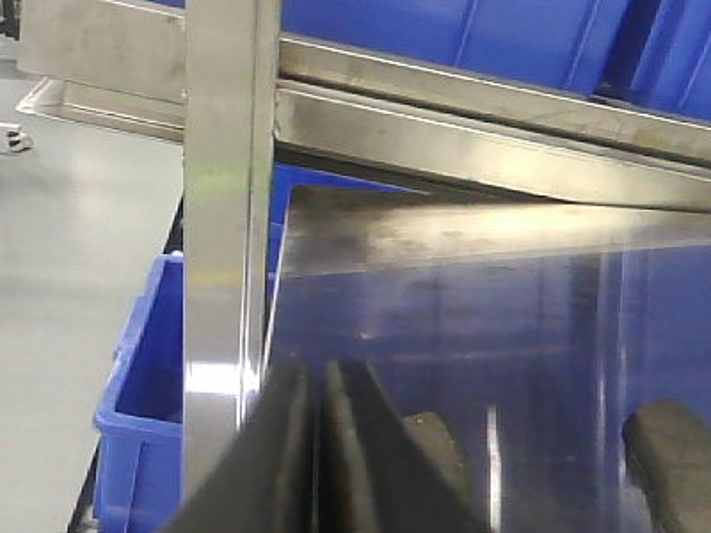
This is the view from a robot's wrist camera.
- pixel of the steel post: (x=235, y=119)
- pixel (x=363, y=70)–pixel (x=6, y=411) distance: 126 centimeters
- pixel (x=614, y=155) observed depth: 66 centimeters
